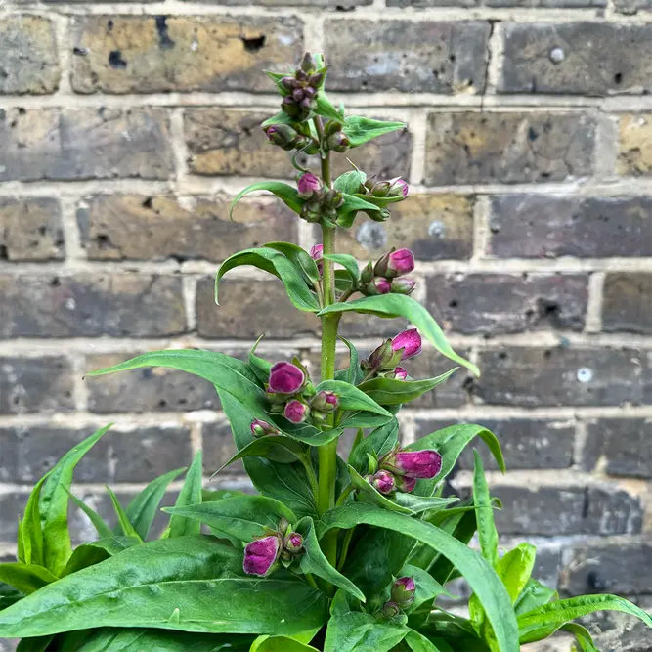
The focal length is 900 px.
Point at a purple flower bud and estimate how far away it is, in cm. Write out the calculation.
Pixel: (412, 463)
Edges: (379, 461), (441, 464)
Apparent size = √((441 - 379)² + (464 - 461)²) = 62 px
True size ≈ 3.7 cm
Depth = focal length × true size / apparent size = 900 × 3.7 / 62 = 53.7 cm
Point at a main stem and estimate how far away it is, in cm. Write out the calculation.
Pixel: (326, 371)
Edges: (319, 121), (334, 563)
Apparent size = √((334 - 319)² + (563 - 121)²) = 442 px
True size ≈ 26.9 cm
Depth = focal length × true size / apparent size = 900 × 26.9 / 442 = 54.8 cm
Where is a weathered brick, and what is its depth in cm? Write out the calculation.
Pixel: (181, 53)
Edges: (73, 57), (302, 47)
Apparent size = √((302 - 73)² + (57 - 47)²) = 229 px
True size ≈ 23.0 cm
Depth = focal length × true size / apparent size = 900 × 23.0 / 229 = 90.4 cm
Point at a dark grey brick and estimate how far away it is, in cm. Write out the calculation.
Pixel: (508, 301)
Edges: (426, 303), (586, 301)
Apparent size = √((586 - 426)² + (303 - 301)²) = 160 px
True size ≈ 17.5 cm
Depth = focal length × true size / apparent size = 900 × 17.5 / 160 = 98.4 cm
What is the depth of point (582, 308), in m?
0.986
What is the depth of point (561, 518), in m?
1.049
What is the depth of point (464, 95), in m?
0.934
